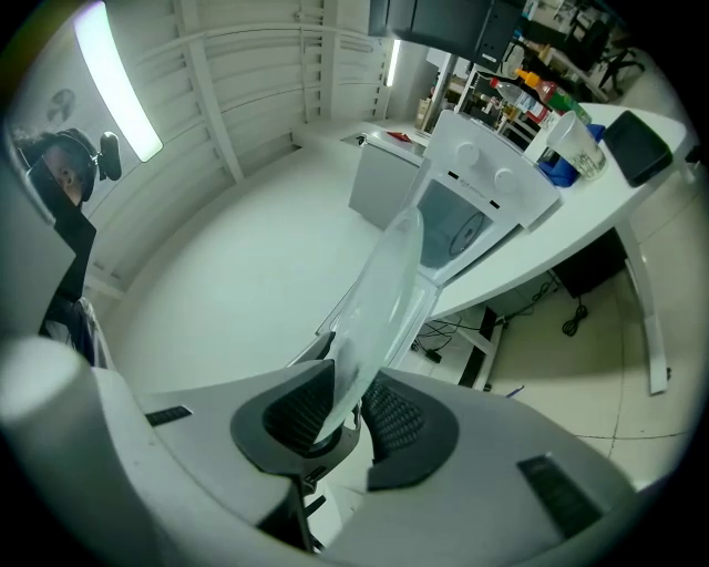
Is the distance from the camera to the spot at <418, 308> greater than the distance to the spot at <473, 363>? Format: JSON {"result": false}
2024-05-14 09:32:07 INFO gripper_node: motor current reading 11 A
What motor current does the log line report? 11 A
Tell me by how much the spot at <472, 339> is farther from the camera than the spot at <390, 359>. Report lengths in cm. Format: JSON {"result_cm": 48.6}
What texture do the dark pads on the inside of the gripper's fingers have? They have a bumpy, ridged grid-like texture.
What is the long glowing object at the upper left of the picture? It is a ceiling light.
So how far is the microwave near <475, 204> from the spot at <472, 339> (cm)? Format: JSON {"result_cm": 97.6}
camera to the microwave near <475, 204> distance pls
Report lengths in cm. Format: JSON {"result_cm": 29.5}
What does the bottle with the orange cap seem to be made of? It seems to be made of plastic.
